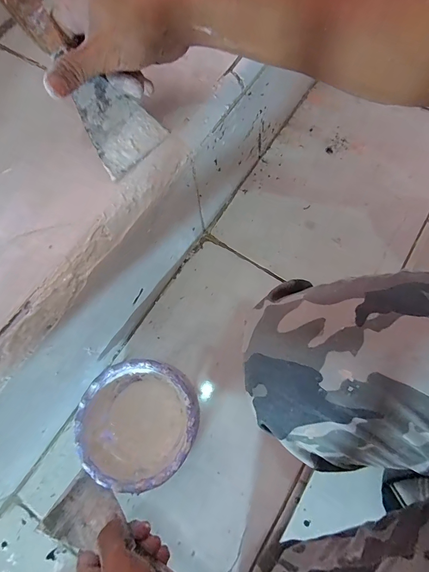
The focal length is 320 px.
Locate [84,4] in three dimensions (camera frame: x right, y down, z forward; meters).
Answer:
(-0.096, -0.209, 0.224)

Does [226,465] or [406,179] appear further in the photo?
[406,179]

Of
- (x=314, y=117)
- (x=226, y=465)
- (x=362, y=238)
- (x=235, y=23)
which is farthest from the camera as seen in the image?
(x=314, y=117)

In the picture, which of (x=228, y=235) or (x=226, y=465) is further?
(x=228, y=235)

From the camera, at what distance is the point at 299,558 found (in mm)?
329

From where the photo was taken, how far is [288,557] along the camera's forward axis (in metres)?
0.33

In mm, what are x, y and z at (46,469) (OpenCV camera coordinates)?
(-201, 218, 400)

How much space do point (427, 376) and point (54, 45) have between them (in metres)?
0.37

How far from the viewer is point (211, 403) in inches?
16.23

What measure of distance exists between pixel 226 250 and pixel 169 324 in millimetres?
134

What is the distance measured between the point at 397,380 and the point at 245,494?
253 mm

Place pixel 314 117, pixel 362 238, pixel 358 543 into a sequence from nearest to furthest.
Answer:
1. pixel 358 543
2. pixel 362 238
3. pixel 314 117

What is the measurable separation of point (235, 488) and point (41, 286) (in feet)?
1.03

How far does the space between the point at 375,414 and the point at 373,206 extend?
354 millimetres

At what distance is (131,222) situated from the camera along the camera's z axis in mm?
295

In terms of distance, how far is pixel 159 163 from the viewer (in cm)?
30.2

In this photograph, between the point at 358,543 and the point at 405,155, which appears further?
the point at 405,155

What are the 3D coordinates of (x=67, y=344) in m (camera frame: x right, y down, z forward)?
(-0.140, 0.055, 0.310)

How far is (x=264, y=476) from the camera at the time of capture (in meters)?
0.40

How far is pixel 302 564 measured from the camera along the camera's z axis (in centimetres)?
32.2

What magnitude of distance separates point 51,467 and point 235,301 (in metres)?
0.30

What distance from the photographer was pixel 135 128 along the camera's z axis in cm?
28.6

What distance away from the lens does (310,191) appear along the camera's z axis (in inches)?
19.73
